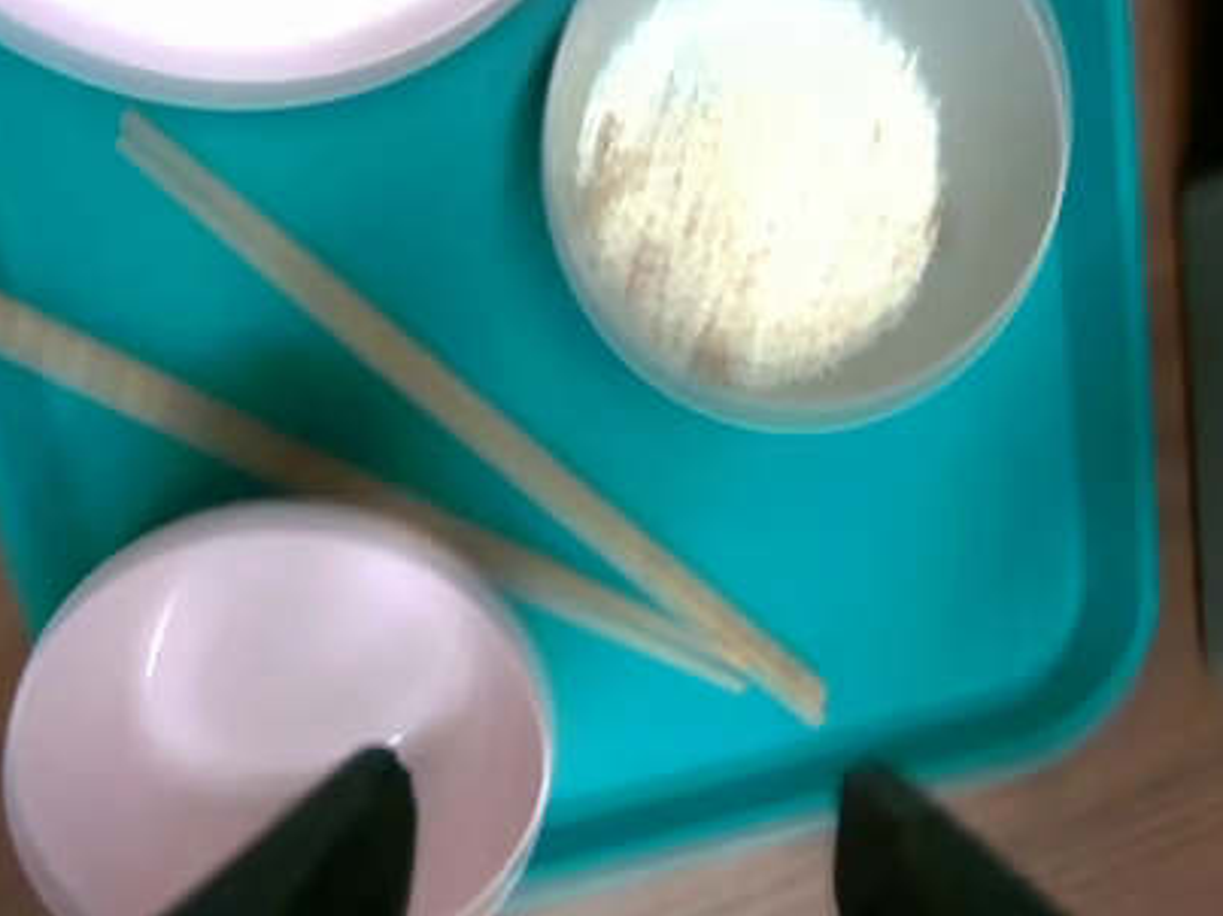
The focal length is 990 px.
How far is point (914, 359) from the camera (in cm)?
23.7
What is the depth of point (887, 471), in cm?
28.4
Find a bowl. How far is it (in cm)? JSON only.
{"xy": [283, 638], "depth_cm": 25.8}
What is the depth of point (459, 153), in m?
0.248
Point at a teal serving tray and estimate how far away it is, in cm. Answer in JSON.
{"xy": [933, 541], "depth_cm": 29.1}
